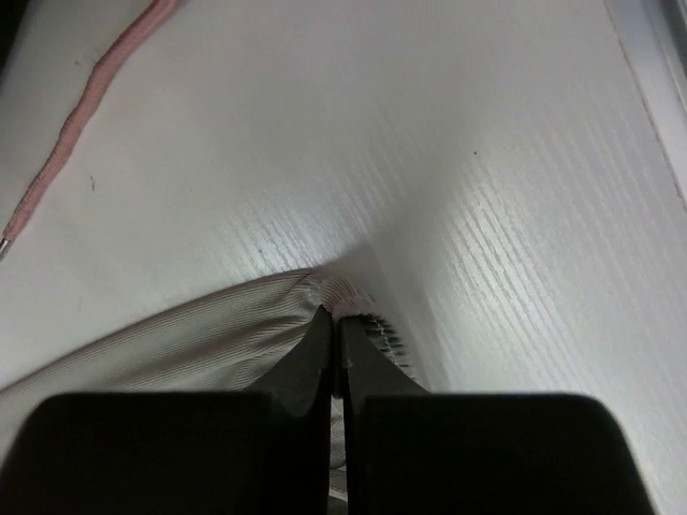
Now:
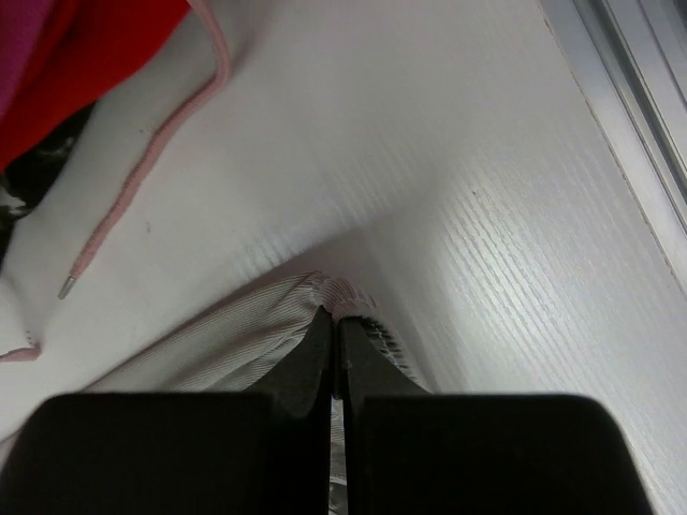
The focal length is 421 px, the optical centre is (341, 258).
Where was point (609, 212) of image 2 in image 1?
[635, 182]
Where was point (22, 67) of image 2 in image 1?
out of view
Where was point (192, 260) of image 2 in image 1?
[144, 223]
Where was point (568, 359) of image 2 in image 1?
[573, 352]
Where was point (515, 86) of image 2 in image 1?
[534, 19]
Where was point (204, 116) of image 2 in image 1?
[155, 47]
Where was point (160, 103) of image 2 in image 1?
[101, 29]
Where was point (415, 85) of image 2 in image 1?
[411, 14]
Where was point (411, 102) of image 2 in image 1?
[405, 36]
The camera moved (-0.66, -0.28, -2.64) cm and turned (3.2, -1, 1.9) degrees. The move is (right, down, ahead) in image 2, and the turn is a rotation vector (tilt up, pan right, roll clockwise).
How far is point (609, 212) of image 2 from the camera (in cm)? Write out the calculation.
Match in image 1: (635, 182)
Lens distortion: small
With the camera's turn undone = (635, 182) rotated by (-3.2, 1, -1.9) degrees = (641, 195)
Disparity in x = 641 − 609 = 32 px
Pixels from centre = 641 − 341 = 300 px
Depth = (focal length × move right − pixels from centre × move ahead) ÷ disparity = (421 × (-0.66) − 300 × (-2.64)) ÷ 32 = (-277.86 − (-792)) ÷ 32 = 514.14 ÷ 32 = 16.1 cm
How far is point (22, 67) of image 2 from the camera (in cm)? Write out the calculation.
Match in image 1: out of view, so can't triangulate
Depth ≈ 9.8 cm
